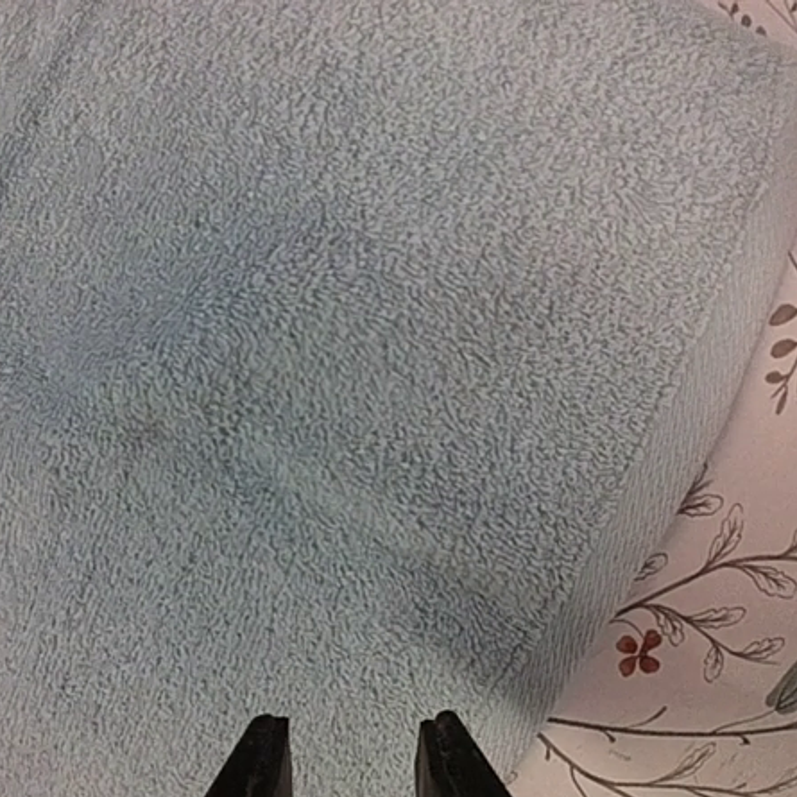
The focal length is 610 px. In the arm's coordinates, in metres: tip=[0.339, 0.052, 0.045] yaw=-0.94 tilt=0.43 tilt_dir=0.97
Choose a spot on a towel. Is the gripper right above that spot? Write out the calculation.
Towel: pixel (257, 357)
Spot straight below the gripper: (377, 652)
Gap right in the picture ~ -0.025 m
Gap up in the picture ~ 0.065 m
Picture right, in the arm's axes = (cos(yaw), sin(yaw)) = (cos(-0.94), sin(-0.94)) = (0.590, -0.808)
Picture up, in the arm's axes = (-sin(yaw), cos(yaw)) = (0.808, 0.590)
Move = gap right * picture right + gap up * picture up = -0.025 * (0.590, -0.808) + 0.065 * (0.808, 0.590) = (0.038, 0.059) m
Goal = tip + move = (0.339, 0.052) + (0.038, 0.059) = (0.377, 0.111) m
Length of the move = sqrt(0.038**2 + 0.059**2) = 0.070 m
Lined up (within 0.02 m)? 0.070 >= 0.02, so no
